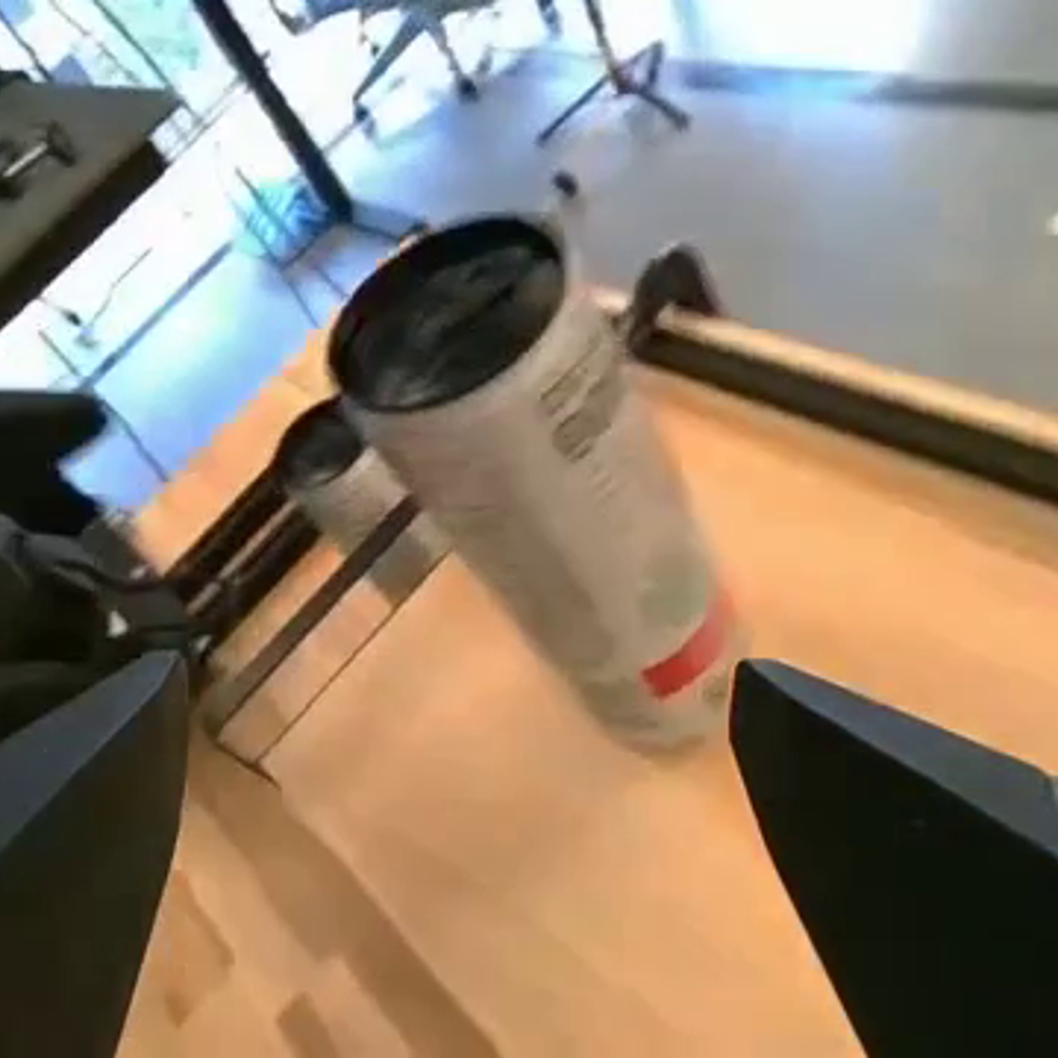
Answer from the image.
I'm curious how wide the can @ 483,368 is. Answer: About 5.0 cm
